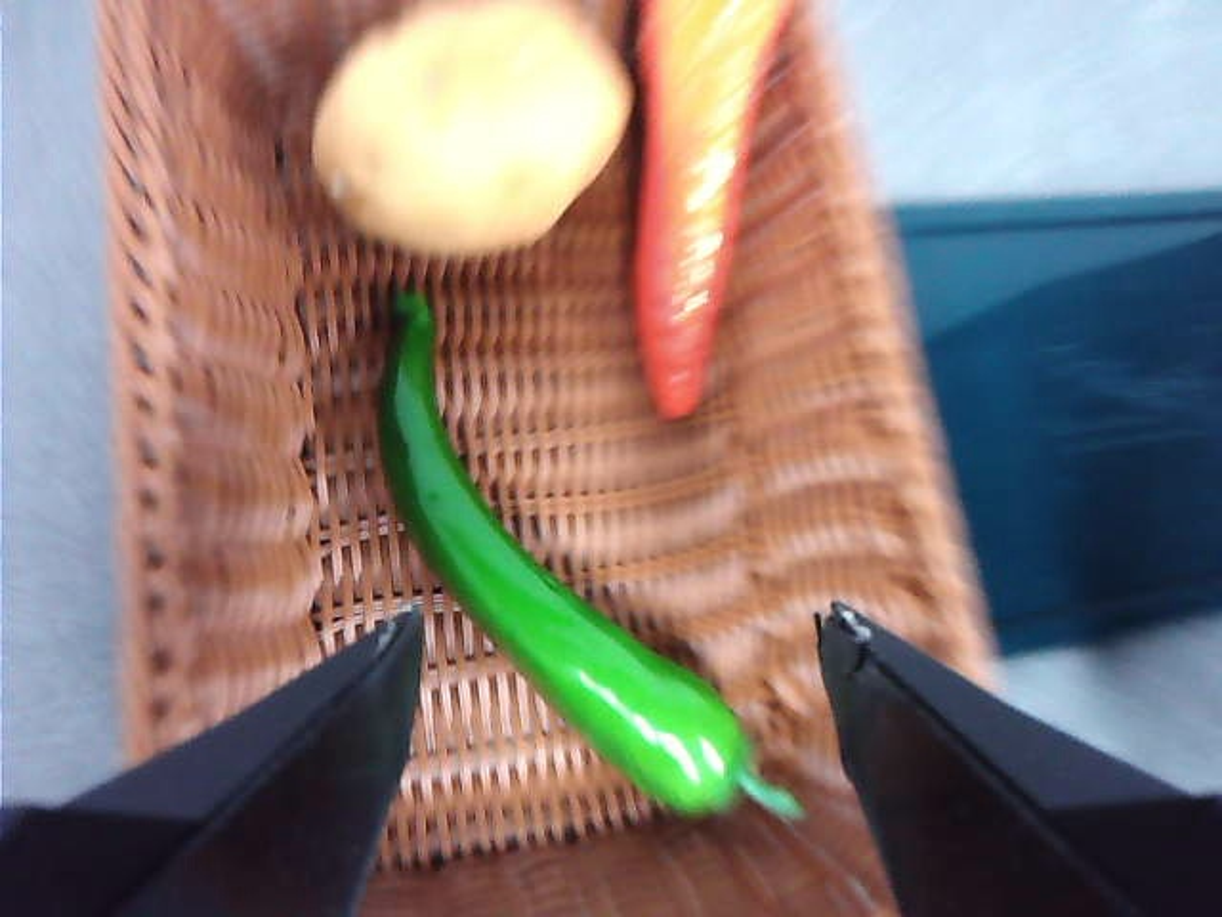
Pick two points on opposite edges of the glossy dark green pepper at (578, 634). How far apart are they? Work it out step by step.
Physical size: about 14.3 cm
Edge pixels: (386, 378), (710, 811)
Size in the image = sqrt((710 - 386)^2 + (811 - 378)^2) = 541 px
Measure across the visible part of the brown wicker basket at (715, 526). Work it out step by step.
Physical size: about 19.8 cm
Edge pixels: (121, 461), (940, 450)
Size in the image = sqrt((940 - 121)^2 + (461 - 450)^2) = 819 px
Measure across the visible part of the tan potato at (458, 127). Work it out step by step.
Physical size: about 8.2 cm
Edge pixels: (316, 127), (623, 127)
Size in the image = 623 - 316 = 307 px
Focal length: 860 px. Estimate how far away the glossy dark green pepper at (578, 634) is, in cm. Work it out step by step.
Depth = focal length * physical size / size in the image = 860 * 14.3 / 541 = 22.7 cm
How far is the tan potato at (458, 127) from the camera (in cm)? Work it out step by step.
Depth = focal length * physical size / size in the image = 860 * 8.2 / 307 = 23.0 cm
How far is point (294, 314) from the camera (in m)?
0.246
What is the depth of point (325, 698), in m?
0.100
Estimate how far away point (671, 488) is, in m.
0.266
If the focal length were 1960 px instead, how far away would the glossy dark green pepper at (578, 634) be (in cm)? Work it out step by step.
Depth = focal length * physical size / size in the image = 1960 * 14.3 / 541 = 51.8 cm
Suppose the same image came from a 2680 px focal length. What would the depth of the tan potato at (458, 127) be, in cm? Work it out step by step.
Depth = focal length * physical size / size in the image = 2680 * 8.2 / 307 = 71.6 cm
